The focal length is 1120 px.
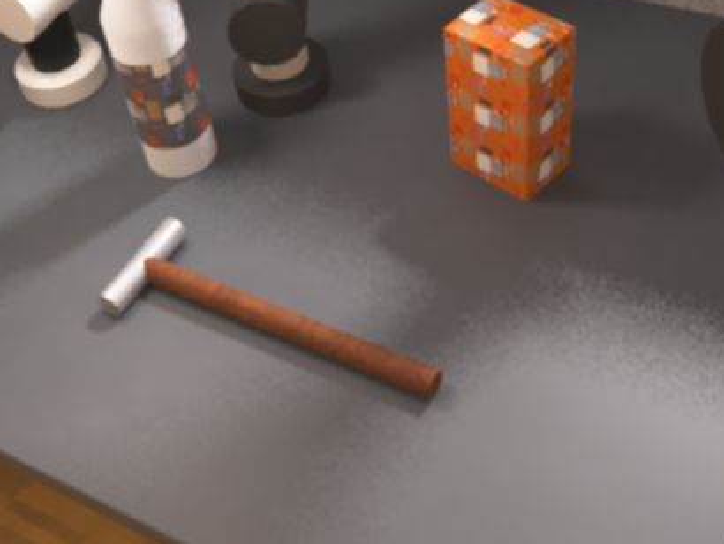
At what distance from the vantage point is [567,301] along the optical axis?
3.310 feet

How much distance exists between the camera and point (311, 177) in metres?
1.15

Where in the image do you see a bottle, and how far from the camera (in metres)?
[150,52], 1.046 metres

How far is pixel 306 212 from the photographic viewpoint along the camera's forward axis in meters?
1.11

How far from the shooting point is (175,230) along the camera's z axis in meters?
1.08

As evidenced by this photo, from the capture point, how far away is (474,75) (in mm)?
1027

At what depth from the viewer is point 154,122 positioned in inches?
43.76

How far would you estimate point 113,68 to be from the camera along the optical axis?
130.5cm

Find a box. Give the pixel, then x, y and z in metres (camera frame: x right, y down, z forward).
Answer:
(509,94), at (0.132, -0.159, 1.009)

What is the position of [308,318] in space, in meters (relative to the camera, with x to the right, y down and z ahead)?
(-0.048, 0.042, 0.995)

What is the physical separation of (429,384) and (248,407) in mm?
160

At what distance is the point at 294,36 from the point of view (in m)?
1.14

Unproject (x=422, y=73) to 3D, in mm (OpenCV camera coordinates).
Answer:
(67, -219, 1237)
